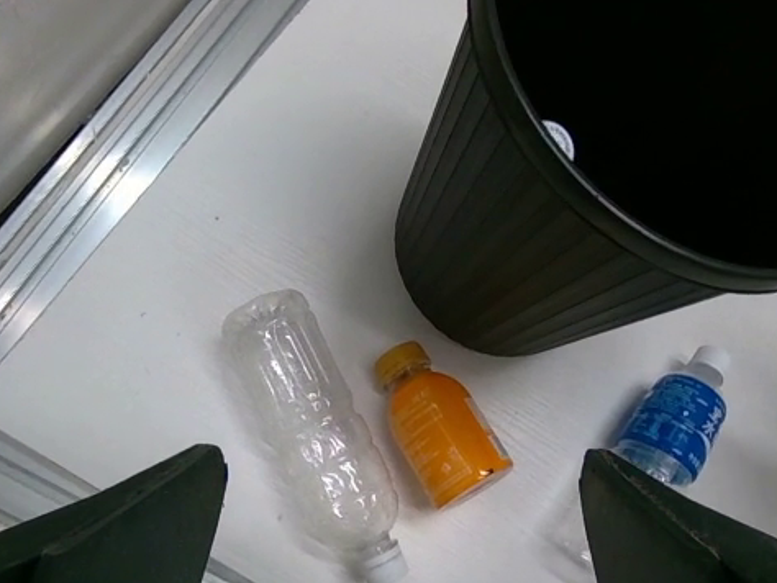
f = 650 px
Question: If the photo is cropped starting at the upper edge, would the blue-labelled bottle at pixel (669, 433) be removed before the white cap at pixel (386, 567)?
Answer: Yes.

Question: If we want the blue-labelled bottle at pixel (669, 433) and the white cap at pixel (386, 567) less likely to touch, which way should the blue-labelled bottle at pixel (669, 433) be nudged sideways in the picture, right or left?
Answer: Right.

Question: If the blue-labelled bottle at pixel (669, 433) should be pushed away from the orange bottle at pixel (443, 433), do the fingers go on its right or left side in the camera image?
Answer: Left.

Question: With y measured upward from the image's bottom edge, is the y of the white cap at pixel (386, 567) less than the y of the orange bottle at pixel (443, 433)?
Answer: Yes.

